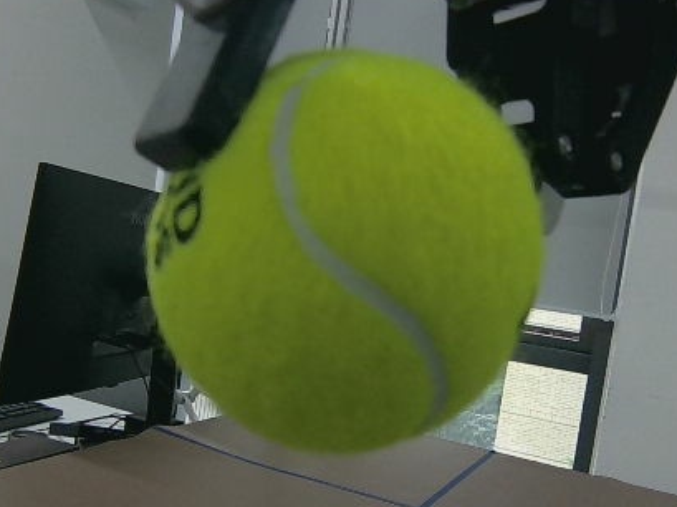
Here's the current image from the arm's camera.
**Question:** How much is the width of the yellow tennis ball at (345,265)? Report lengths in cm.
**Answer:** It's about 6.4 centimeters across.

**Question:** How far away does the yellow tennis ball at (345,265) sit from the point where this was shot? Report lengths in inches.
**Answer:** I'd estimate 4.3 inches.

